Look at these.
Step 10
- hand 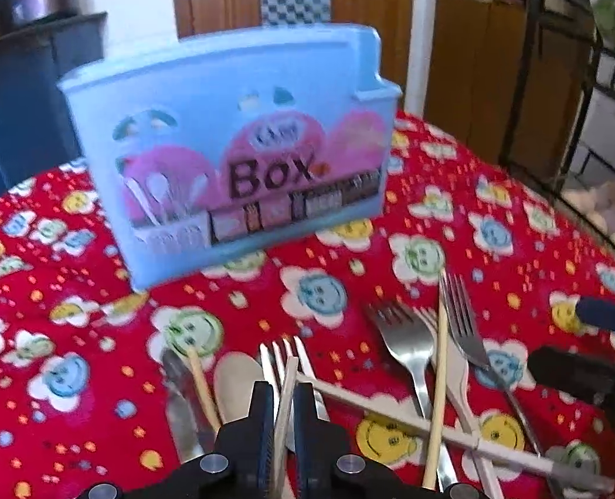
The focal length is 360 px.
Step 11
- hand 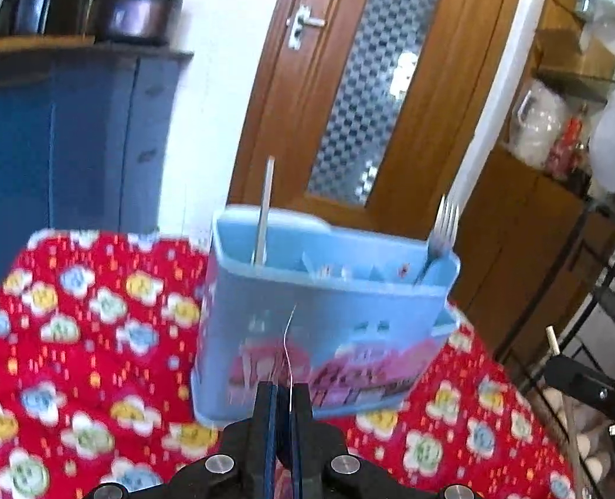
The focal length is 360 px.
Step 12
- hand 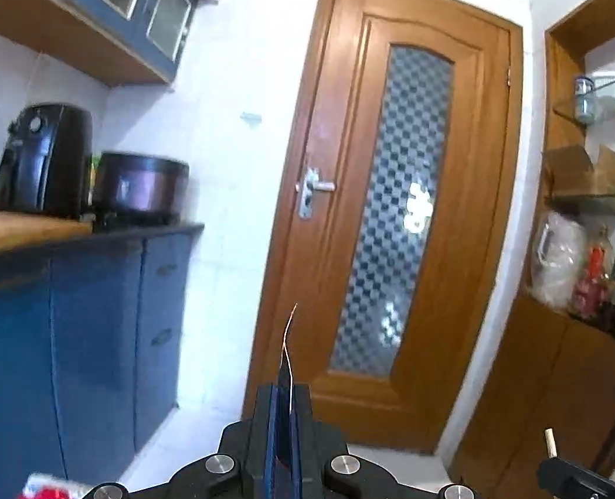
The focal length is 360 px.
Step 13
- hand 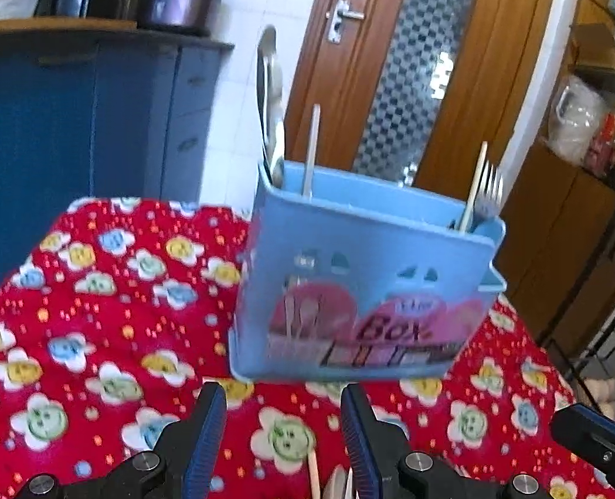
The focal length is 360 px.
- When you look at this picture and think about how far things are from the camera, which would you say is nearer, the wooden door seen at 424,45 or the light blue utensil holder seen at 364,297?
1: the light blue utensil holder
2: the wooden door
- 1
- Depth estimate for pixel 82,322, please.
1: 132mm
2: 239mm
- 2
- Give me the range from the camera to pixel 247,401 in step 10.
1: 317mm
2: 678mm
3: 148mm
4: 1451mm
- 3
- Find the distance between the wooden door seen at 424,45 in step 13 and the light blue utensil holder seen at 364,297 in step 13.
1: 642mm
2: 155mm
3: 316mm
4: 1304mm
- 4
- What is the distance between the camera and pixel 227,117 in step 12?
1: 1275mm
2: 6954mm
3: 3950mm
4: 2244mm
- 1
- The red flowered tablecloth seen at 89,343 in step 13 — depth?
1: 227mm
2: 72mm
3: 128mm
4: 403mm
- 1
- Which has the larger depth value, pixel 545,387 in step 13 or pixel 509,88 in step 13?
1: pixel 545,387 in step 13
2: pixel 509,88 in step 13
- 2
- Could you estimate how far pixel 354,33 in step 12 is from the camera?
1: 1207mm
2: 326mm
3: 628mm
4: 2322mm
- 1
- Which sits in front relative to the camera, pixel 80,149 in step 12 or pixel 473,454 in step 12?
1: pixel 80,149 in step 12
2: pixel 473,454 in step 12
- 1
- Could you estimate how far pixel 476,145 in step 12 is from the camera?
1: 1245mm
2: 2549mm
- 1
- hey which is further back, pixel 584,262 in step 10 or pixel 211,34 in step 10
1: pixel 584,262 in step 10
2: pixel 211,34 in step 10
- 2
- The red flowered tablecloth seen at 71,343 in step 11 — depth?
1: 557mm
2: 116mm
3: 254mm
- 3
